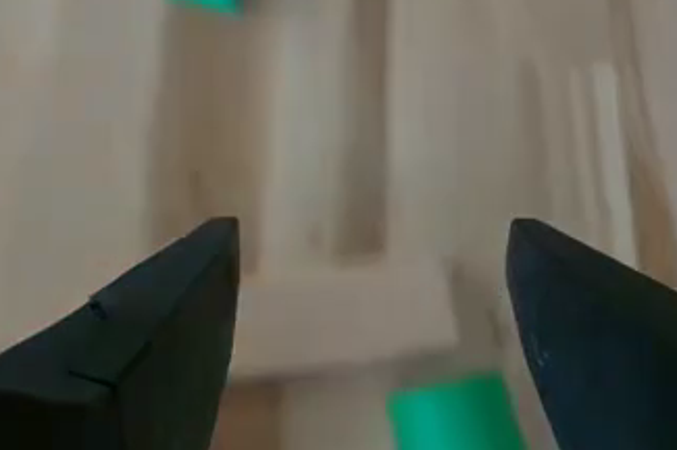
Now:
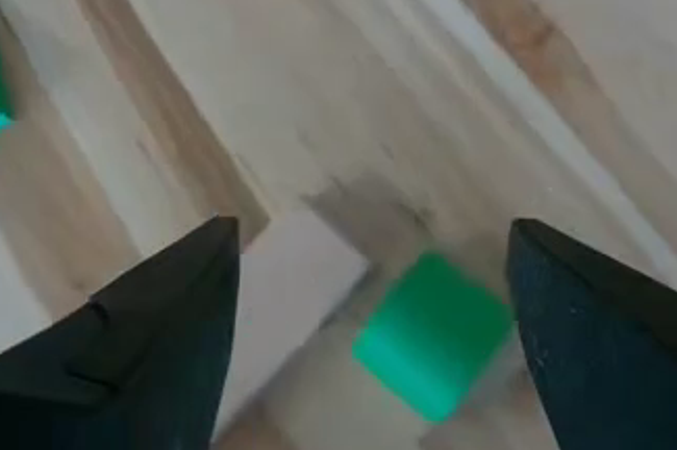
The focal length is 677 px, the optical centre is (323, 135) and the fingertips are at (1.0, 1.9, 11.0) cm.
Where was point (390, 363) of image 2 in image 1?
[431, 430]
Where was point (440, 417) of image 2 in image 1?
out of view
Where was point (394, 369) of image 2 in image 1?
[430, 436]
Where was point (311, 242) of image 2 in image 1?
[424, 294]
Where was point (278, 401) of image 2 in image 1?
[295, 390]
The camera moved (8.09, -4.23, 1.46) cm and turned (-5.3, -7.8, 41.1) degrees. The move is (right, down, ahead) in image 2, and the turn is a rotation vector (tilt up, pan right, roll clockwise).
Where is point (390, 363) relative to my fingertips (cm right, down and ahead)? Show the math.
Same point in image 1: (431, 430)
Lens distortion: small
Corrected for the turn = (431, 430) rotated by (5.3, 7.8, -41.1) degrees = (668, 199)
Disparity in x = 668 - 390 = 278 px
Pixels from centre = 668 - 323 = 345 px
Depth = (focal length × move right - pixels from centre × move ahead) / disparity = (677 × 8.09 - 345 × 1.46) / 278 = (5476.93 - 503.7) / 278 = 4973.23 / 278 = 17.9 cm
Right of the camera = (x - centre x) × depth / focal length = (390 - 323) × 17.9 / 677 = 1.8 cm
Down from the camera = (y - centre y) × depth / focal length = (363 - 135) × 17.9 / 677 = 6.0 cm
From the fingertips = (right, down, depth) - fingertips = (1.8, 6.0, 17.9) - (1.0, 1.9, 11.0) = (0.8, 4.1, 6.9) cm
Between the fingers? no
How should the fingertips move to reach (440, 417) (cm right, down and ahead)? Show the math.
Same point in image 1: out of view, so can't triangulate
Depth by eye ≈ 17.6 cm
Right of the camera = (x - centre x) × depth / focal length = (440 - 323) × 17.6 / 677 = 3.0 cm
Down from the camera = (y - centre y) × depth / focal length = (417 - 135) × 17.6 / 677 = 7.3 cm
From the fingertips = (right, down, depth) - fingertips = (3.0, 7.3, 17.6) - (1.0, 1.9, 11.0) = (2.0, 5.4, 6.6) cm
Between the fingers? no
